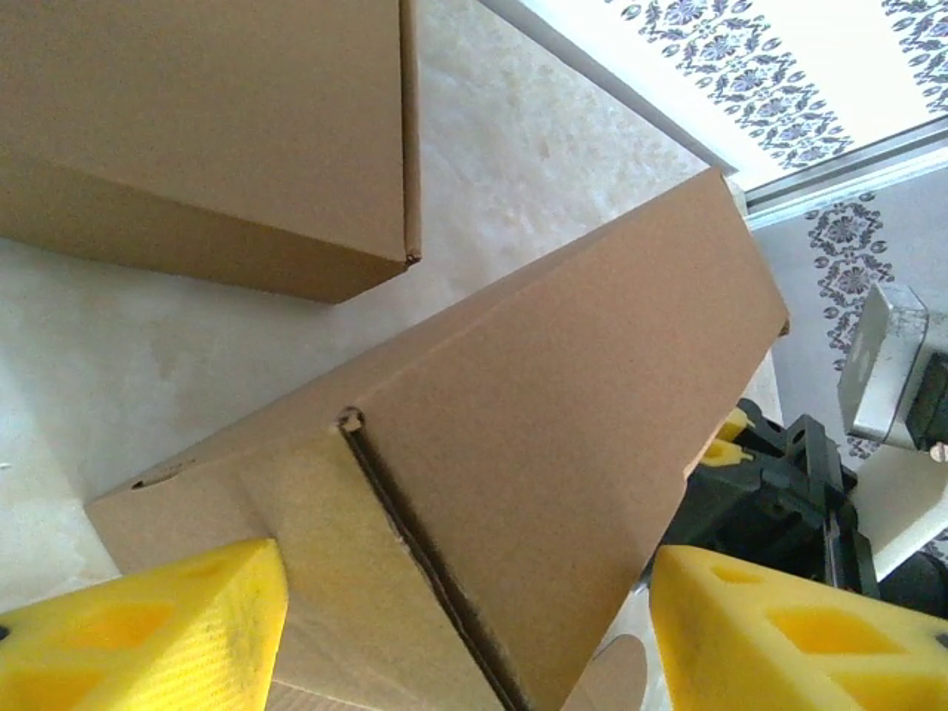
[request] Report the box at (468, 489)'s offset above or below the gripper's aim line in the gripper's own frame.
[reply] Looks like 0.9 inches up.
